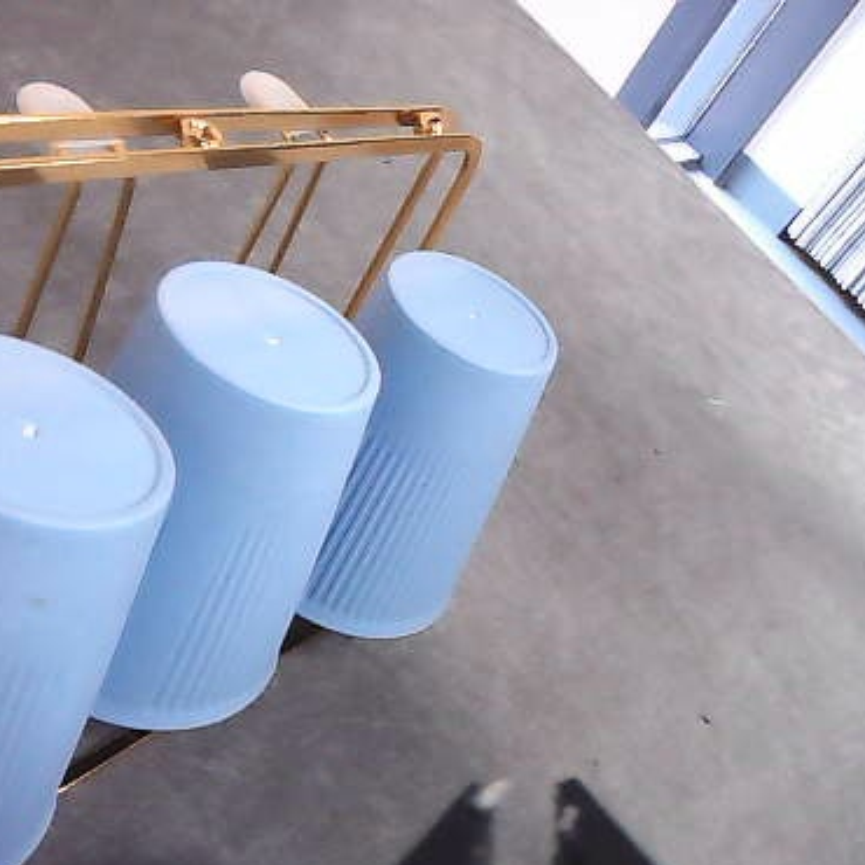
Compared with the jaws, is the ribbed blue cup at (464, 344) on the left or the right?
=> left
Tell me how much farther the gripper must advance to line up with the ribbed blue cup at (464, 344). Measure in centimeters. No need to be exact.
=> approximately 20cm
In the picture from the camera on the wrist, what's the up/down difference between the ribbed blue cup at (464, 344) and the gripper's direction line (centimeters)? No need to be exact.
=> up 2cm
